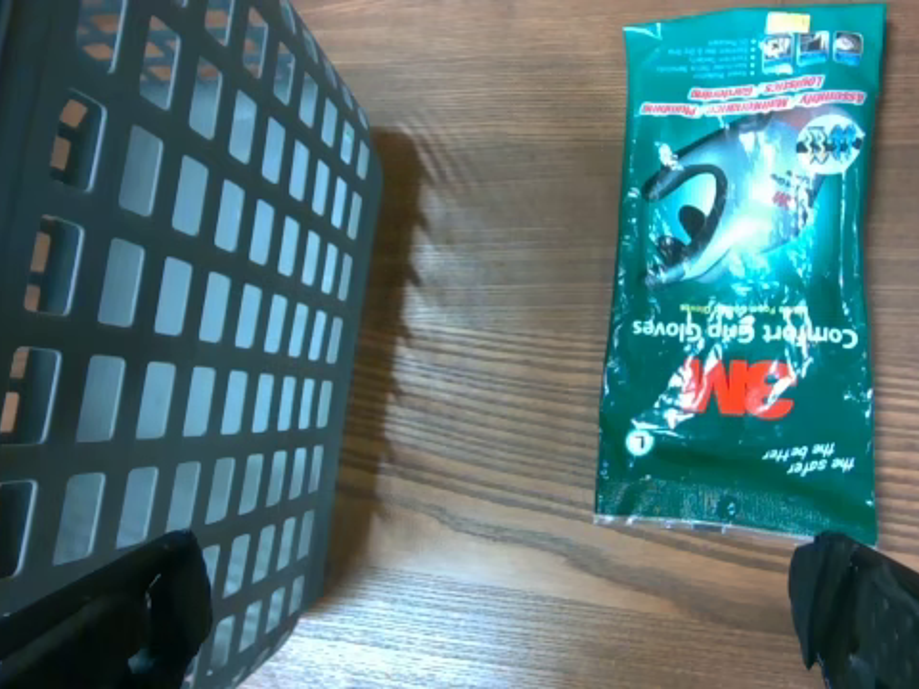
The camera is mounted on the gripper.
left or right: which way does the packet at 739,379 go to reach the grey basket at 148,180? Left
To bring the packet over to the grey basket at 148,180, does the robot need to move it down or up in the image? Up
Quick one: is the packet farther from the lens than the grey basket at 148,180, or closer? Farther
